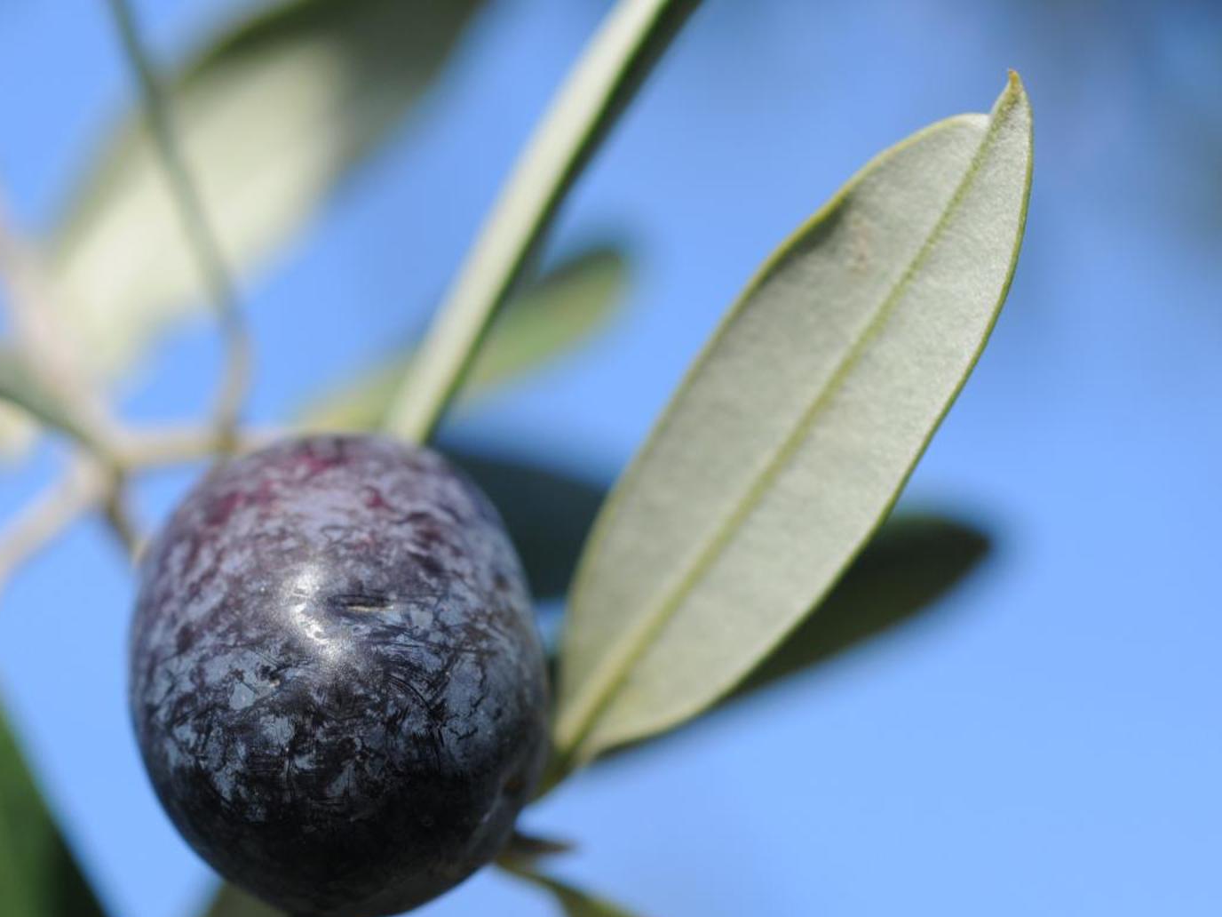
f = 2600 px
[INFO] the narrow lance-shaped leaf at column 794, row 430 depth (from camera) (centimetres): 11.3
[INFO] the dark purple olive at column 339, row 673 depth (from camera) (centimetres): 10.6
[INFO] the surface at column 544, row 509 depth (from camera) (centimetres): 15.5
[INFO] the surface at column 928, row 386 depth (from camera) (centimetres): 10.7
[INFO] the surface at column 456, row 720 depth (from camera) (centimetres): 10.7
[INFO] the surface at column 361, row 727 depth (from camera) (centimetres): 10.6
